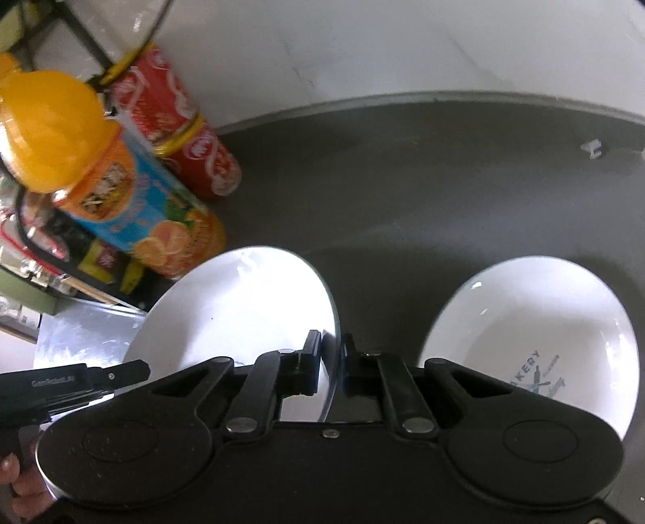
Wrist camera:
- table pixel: (403, 181)
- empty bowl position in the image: (536, 331)
